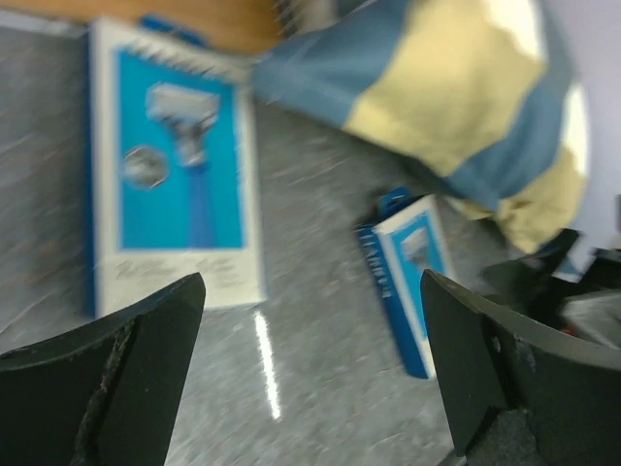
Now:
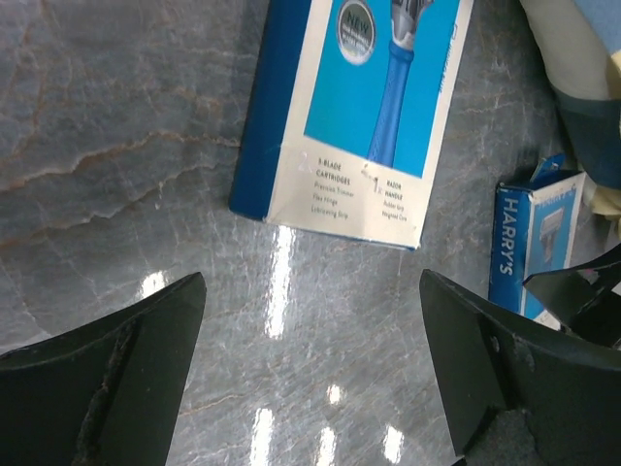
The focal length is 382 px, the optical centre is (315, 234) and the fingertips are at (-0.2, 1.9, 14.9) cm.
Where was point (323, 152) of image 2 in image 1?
[141, 257]
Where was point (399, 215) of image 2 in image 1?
[236, 281]
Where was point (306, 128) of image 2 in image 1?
[120, 245]
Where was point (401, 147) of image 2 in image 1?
[220, 231]
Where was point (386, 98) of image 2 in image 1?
[192, 202]
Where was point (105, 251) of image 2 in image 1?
out of view
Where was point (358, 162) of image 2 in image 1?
[179, 254]
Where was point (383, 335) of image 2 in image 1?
[280, 382]
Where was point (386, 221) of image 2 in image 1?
[225, 290]
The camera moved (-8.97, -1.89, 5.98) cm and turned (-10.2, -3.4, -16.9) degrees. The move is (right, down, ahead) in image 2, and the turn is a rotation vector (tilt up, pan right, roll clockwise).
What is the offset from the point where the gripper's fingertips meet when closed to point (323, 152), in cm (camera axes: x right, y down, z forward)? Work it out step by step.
Match in image 1: (141, 257)
Lens distortion: small
Without the rotation = (141, 257) rotated by (10.2, 3.4, 16.9) degrees = (176, 142)
Shift in x = 176 - 323 = -147 px
Pixels from centre = 176 - 315 = -139 px
Depth = (focal length · move right - pixels from centre · move ahead) / shift = (382 · (-8.97) - (-139) · 5.98) / (-147) = (-3426.54 - (-831.22)) / (-147) = -2595.32 / (-147) = 17.7 cm
Right of the camera = (x - centre x) · depth / focal length = (323 - 315) · 17.7 / 382 = 0.4 cm
Down from the camera = (y - centre y) · depth / focal length = (152 - 234) · 17.7 / 382 = -3.8 cm
From the fingertips = (right, down, depth) - fingertips = (0.4, -3.8, 17.7) - (-0.2, 1.9, 14.9) = (0.6, -5.7, 2.8) cm
Would the fingertips close on that exact spot? no
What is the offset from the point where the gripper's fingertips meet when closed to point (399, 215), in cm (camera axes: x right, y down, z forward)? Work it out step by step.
Match in image 1: (236, 281)
Lens distortion: small
Without the rotation = (236, 281) rotated by (10.2, 3.4, 16.9) degrees = (259, 192)
Shift in x = 259 - 399 = -140 px
Pixels from centre = 259 - 315 = -56 px
Depth = (focal length · move right - pixels from centre · move ahead) / shift = (382 · (-8.97) - (-56) · 5.98) / (-140) = (-3426.54 - (-334.88)) / (-140) = -3091.66 / (-140) = 22.1 cm
Right of the camera = (x - centre x) · depth / focal length = (399 - 315) · 22.1 / 382 = 4.9 cm
Down from the camera = (y - centre y) · depth / focal length = (215 - 234) · 22.1 / 382 = -1.1 cm
From the fingertips = (right, down, depth) - fingertips = (4.9, -1.1, 22.1) - (-0.2, 1.9, 14.9) = (5.1, -3.0, 7.2) cm
Would the fingertips close on that exact spot? no
